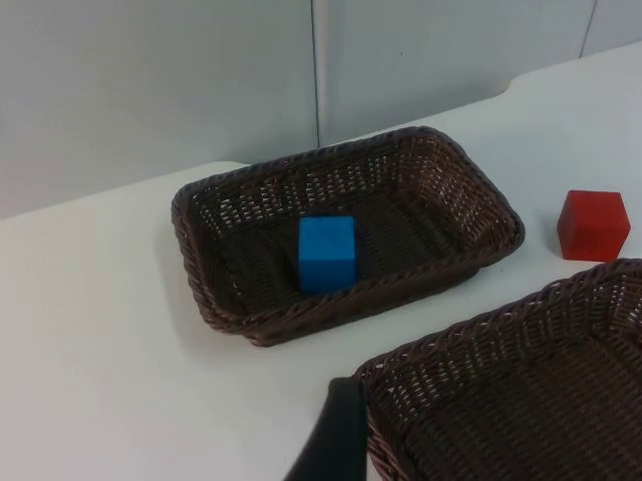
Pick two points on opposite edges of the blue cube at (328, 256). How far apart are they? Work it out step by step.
Real size ≈ 5.1 cm
Endpoints: (297, 256), (356, 256)
Size in pixels = 356 − 297 = 59 px
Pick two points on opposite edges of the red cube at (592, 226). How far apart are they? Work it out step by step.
Real size ≈ 6.7 cm
Endpoints: (591, 260), (595, 191)
Size in pixels = √((595 − 591)² + (260 − 191)²) = 69 px
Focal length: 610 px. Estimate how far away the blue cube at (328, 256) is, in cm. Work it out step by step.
Depth = focal length × real size ÷ size in pixels = 610 × 5.1 ÷ 59 = 52.7 cm
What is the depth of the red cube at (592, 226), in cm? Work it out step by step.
Depth = focal length × real size ÷ size in pixels = 610 × 6.7 ÷ 69 = 59.2 cm
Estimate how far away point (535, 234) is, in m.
0.63
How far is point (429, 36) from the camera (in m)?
0.74
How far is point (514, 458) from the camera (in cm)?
45.8
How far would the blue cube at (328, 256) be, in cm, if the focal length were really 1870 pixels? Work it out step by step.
Depth = focal length × real size ÷ size in pixels = 1870 × 5.1 ÷ 59 = 161.6 cm
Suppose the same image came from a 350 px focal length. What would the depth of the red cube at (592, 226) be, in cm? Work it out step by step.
Depth = focal length × real size ÷ size in pixels = 350 × 6.7 ÷ 69 = 34.0 cm
